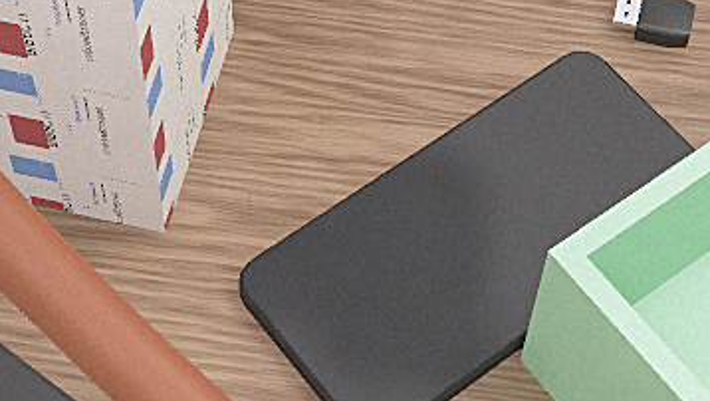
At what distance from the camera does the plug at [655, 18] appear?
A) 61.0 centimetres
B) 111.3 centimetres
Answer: A
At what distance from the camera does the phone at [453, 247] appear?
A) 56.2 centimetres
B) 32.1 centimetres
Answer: A
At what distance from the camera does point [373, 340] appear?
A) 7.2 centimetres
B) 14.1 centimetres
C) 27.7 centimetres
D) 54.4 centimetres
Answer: D
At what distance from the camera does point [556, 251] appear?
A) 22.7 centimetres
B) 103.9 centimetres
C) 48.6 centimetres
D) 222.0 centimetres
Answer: C
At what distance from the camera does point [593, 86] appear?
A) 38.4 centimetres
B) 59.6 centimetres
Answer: B
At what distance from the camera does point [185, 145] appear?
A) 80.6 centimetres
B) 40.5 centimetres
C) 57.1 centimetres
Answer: C
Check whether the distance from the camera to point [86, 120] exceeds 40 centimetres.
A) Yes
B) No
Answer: A
